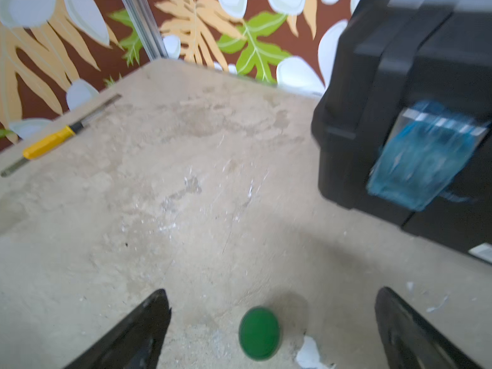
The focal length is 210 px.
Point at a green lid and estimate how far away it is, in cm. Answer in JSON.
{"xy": [258, 328], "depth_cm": 16.1}
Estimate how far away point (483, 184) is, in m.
0.14
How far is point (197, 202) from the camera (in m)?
0.28
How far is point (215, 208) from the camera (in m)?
0.27
